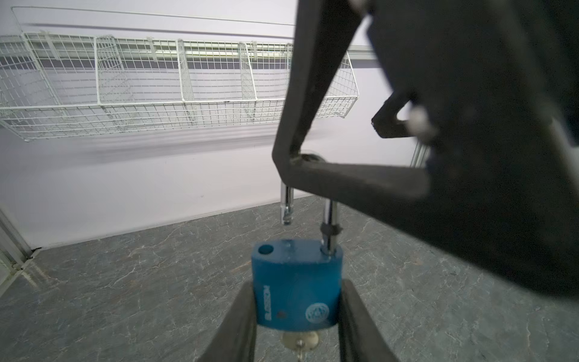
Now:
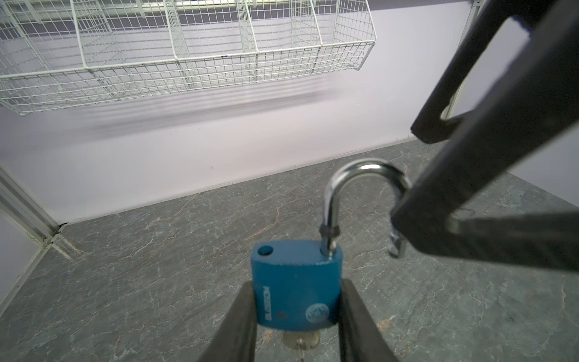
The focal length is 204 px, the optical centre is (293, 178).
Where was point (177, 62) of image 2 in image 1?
[184, 104]
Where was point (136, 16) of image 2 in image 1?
[148, 60]
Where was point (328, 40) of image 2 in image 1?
hidden
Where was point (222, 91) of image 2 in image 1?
[219, 126]
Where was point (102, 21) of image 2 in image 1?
[117, 62]
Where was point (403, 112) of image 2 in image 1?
[384, 153]
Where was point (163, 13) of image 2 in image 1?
[173, 59]
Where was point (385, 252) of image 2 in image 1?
[367, 288]
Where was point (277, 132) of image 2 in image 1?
[268, 166]
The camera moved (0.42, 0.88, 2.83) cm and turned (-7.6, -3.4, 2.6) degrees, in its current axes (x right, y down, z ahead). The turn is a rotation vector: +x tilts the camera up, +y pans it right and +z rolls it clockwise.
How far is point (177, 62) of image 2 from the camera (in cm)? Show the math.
Match in image 1: (184, 104)
Lens distortion: small, but non-square pixels can throw off triangulation
Depth by eye ~ 28.9 cm
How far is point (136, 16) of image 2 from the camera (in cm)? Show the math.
Match in image 1: (148, 60)
Lens distortion: small, but non-square pixels can throw off triangulation
Depth by eye ~ 35.1 cm
